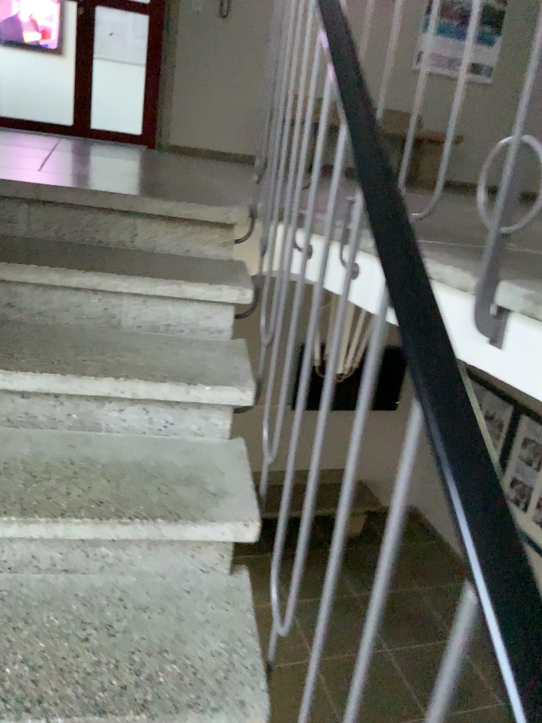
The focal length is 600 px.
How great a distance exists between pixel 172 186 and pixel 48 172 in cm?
67

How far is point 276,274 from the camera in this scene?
1323 millimetres

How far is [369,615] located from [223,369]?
91 centimetres

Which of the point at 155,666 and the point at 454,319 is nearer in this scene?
the point at 155,666

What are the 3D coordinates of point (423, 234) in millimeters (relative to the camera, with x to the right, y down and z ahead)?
(457, -355, 1797)

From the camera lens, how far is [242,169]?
99.6 inches

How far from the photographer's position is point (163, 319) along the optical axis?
1648mm

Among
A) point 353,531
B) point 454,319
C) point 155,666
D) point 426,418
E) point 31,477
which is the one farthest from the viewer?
point 454,319

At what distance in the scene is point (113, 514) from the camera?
117 centimetres

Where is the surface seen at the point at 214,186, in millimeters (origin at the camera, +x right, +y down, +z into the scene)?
(-205, -619, 2234)

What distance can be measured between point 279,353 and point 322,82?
0.50 m

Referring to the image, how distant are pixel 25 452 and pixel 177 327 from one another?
522mm

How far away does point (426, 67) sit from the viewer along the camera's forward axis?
1.39 m

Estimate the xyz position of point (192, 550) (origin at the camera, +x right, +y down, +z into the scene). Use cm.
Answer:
(-16, 41, 125)

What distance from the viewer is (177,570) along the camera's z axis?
1.25 metres

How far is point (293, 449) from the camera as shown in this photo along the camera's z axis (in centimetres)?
105

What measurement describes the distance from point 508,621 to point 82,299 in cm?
141

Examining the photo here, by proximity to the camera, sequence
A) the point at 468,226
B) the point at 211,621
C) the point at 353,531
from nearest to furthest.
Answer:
the point at 353,531, the point at 211,621, the point at 468,226

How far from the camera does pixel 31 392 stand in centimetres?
138

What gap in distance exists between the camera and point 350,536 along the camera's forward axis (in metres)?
0.76

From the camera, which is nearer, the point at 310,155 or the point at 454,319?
the point at 310,155

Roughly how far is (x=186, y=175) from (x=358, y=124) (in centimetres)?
156

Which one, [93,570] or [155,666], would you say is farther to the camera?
[93,570]
